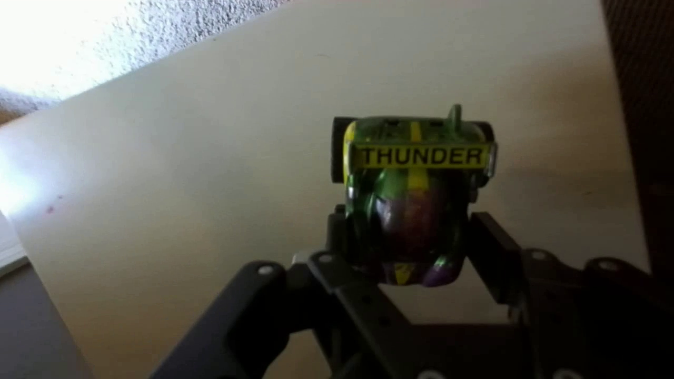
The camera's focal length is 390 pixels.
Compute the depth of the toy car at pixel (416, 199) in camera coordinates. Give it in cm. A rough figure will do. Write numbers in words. Thirteen centimetres.
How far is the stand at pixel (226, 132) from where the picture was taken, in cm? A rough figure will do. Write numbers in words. Twenty-five centimetres.
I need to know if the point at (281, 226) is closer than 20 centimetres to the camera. Nope.
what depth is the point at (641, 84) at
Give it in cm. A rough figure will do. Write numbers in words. Twenty-nine centimetres.
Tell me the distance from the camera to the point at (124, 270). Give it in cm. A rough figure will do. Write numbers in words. Twenty-nine centimetres.
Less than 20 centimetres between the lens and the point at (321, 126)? Nope.
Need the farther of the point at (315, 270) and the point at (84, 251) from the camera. The point at (84, 251).
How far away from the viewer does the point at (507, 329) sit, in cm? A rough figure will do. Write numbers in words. Nine centimetres.
